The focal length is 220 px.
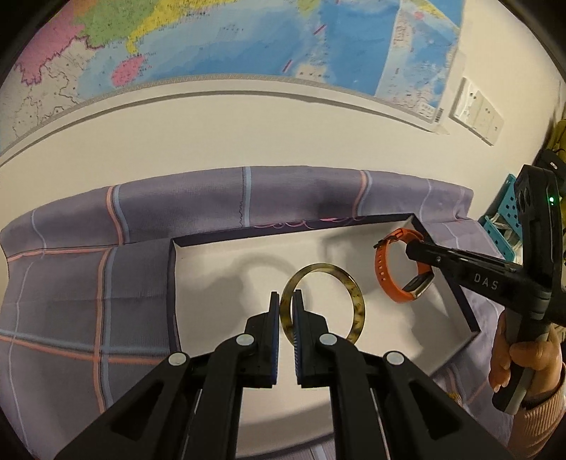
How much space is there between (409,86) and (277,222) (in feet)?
0.894

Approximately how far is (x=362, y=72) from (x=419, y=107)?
118 mm

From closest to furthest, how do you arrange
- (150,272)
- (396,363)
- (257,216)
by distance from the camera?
(396,363) → (150,272) → (257,216)

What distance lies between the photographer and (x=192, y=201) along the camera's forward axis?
23.5cm

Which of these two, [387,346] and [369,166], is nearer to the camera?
[387,346]

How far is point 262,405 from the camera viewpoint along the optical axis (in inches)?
5.19

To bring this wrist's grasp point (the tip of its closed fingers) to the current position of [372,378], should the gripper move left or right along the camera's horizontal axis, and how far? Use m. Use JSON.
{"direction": "right", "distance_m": 0.031}

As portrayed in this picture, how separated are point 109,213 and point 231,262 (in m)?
0.172

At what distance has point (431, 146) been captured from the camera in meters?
0.291

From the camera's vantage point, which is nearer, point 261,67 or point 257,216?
point 261,67

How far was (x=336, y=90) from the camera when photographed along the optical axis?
197 mm

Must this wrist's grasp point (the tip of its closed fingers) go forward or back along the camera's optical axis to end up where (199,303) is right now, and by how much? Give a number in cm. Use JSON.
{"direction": "forward", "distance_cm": 4.5}

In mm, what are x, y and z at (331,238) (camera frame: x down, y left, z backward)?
(-6, -54, -240)

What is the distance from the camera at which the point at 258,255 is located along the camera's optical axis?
0.214 meters

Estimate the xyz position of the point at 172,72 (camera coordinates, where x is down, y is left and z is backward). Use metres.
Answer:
(-0.164, 0.107, -0.138)

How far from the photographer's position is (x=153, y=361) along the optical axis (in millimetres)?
135

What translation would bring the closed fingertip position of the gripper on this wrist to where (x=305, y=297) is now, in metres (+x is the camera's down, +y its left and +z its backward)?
(0.014, -0.020, -0.066)

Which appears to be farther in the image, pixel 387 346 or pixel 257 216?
pixel 257 216

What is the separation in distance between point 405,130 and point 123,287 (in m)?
0.415

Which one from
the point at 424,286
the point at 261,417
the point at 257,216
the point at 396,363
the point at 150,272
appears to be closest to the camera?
the point at 396,363

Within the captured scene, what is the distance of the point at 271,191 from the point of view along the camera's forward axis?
0.260m

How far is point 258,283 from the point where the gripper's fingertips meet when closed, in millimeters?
71

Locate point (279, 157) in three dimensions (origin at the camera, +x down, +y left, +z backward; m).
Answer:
(-0.107, 0.006, -0.253)

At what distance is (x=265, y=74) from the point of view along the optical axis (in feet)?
0.553

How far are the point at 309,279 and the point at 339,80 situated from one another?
0.732 feet

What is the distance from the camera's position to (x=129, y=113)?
0.499 ft

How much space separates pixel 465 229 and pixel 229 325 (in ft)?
1.514
